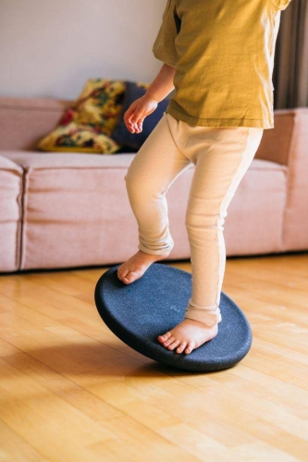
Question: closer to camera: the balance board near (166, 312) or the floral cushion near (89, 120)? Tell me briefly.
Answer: The balance board, by the look of it.

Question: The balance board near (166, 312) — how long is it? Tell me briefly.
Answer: I make the balance board near (166, 312) about 0.39 meters.

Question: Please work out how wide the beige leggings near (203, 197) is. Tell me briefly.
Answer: I'd estimate 0.24 meters.

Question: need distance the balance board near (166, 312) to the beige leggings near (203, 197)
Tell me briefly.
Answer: 0.33 meters

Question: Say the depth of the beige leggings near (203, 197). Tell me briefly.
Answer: About 2.26 meters.

